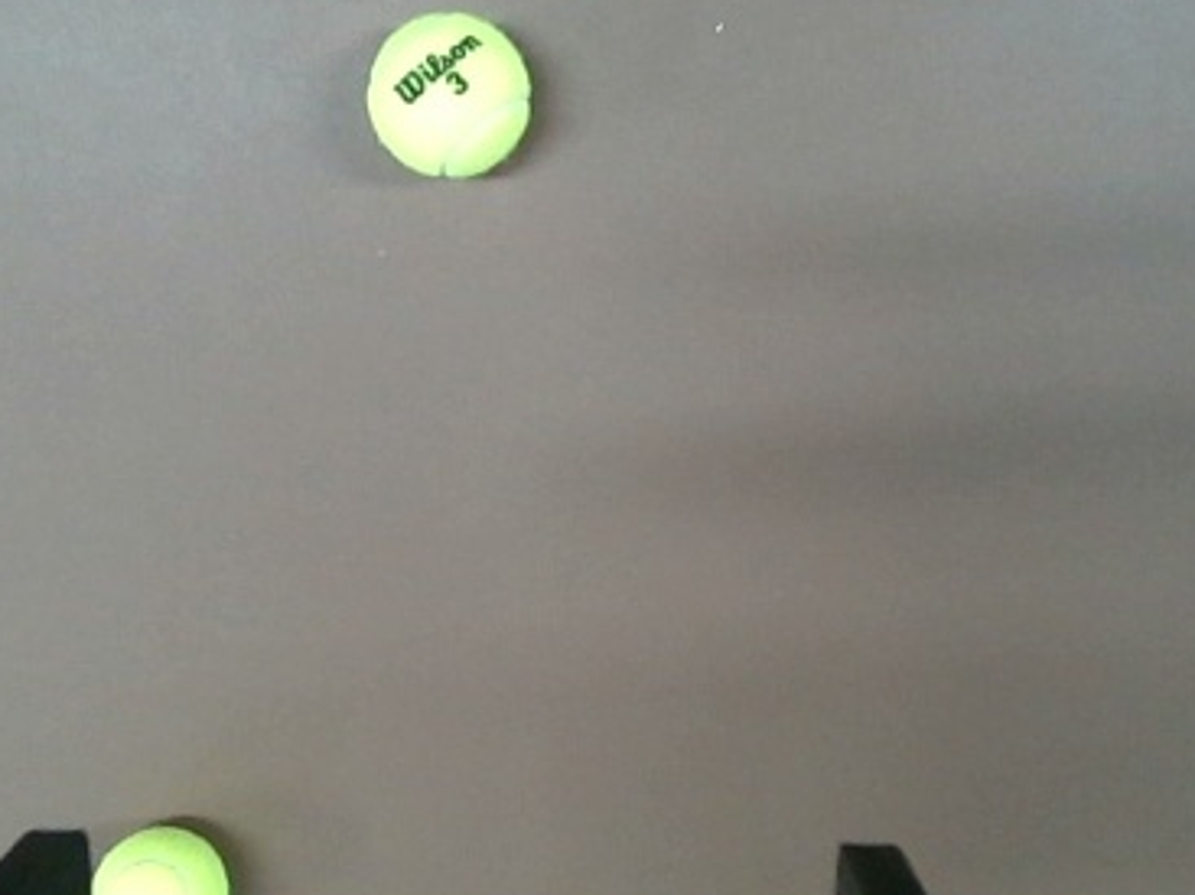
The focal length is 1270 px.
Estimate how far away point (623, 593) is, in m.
0.630
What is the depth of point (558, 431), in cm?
61.0
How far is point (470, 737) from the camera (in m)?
0.649
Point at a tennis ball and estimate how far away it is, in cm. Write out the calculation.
Pixel: (450, 89)
Endpoints: (449, 14), (449, 177)
Size in the image = 177 - 14 = 163 px
Real size ~ 6.6 cm
Distance from the camera = focal length * real size / size in the image = 1270 * 6.6 / 163 = 51.4 cm
